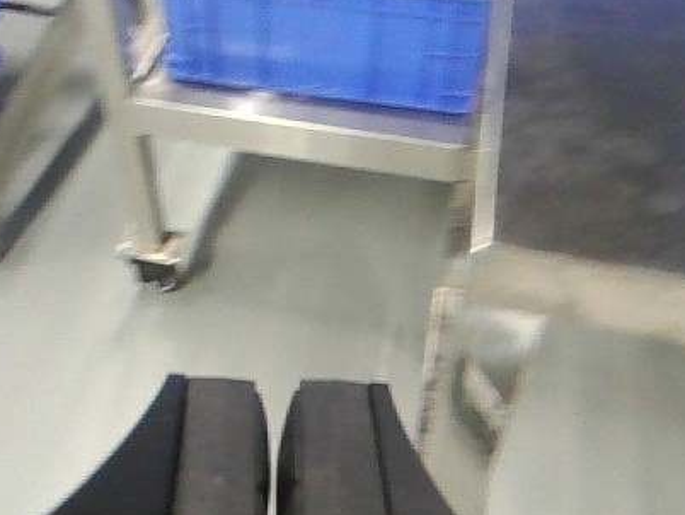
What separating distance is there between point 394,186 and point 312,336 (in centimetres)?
35.9

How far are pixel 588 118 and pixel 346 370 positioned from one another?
79.7 centimetres

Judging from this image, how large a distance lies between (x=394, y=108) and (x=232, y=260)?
420 millimetres

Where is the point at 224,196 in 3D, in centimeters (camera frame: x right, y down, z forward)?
(-20.3, -10.4, 143.3)

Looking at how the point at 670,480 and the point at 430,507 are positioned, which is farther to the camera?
the point at 670,480

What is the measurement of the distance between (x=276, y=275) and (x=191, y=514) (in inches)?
48.58

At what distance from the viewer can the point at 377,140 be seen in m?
1.03

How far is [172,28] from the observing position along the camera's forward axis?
102.3 cm

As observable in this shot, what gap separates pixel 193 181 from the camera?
4.796 feet

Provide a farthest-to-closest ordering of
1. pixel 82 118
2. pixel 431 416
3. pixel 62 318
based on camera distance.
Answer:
1. pixel 82 118
2. pixel 62 318
3. pixel 431 416

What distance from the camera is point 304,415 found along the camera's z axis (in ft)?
0.36

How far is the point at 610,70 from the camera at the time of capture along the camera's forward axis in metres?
0.48

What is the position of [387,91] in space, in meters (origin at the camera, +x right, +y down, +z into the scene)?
(0.054, -0.204, 1.040)

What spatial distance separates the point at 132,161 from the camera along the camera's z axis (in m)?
1.11

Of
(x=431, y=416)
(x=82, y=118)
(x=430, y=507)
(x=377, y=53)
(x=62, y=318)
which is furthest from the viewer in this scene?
(x=82, y=118)

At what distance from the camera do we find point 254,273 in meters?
1.32

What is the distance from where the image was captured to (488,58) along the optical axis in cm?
48.8

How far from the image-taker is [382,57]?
3.286ft

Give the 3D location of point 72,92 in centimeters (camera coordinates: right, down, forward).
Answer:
(-52.4, -32.1, 159.4)

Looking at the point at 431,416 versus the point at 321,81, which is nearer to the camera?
the point at 431,416

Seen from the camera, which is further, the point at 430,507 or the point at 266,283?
the point at 266,283

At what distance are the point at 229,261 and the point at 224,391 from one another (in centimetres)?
124.0

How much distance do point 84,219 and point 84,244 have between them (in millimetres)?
60
